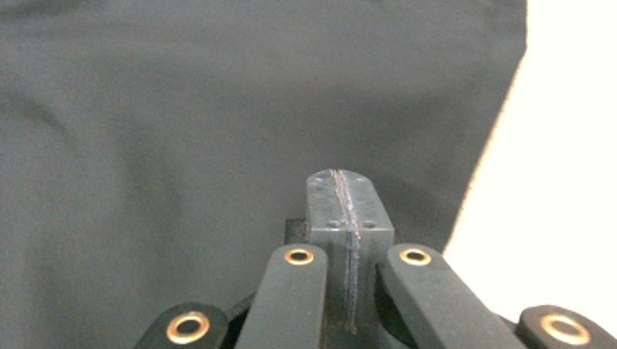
which is nearer, the surface at <590, 81> or the surface at <341, 265>
A: the surface at <590, 81>
B: the surface at <341, 265>
B
How far into the scene is the surface at <315, 28>, counting from the camera?
A: 0.117 m
B: 0.176 m
B
Tell me the distance from the viewpoint to the surface at <164, 223>.
A: 0.519 m
B: 0.225 m
C: 0.148 m
D: 0.342 m
C
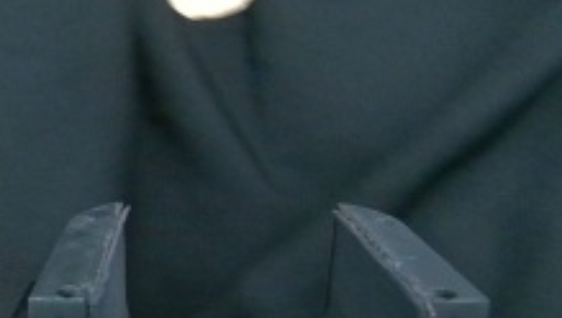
which is nearer, the surface at <201, 111> or the surface at <234, 21>
A: the surface at <234, 21>
B: the surface at <201, 111>
B
How far into the scene is the surface at <232, 224>, counting from the camera?
A: 0.180 m
B: 0.649 m
C: 0.342 m
D: 1.234 m
A
Tell me the distance from the viewpoint to the surface at <381, 232>.
A: 0.020 m
B: 0.206 m
C: 0.094 m
D: 0.043 m
C
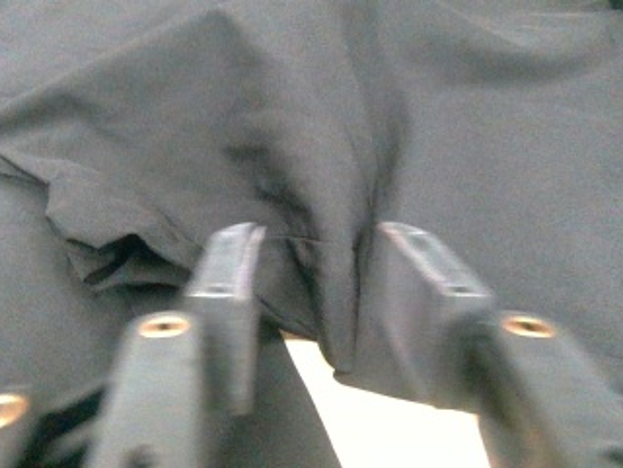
which is nearer, the surface at <596, 88> or the surface at <168, 201>
A: the surface at <596, 88>
B: the surface at <168, 201>
B
How far into the scene is the surface at <125, 192>, counting from the camera?
A: 0.076 m
B: 0.122 m
C: 0.195 m
D: 0.311 m
B
Tell me the distance from the viewpoint to the surface at <137, 88>.
A: 0.106 m
B: 0.155 m
B
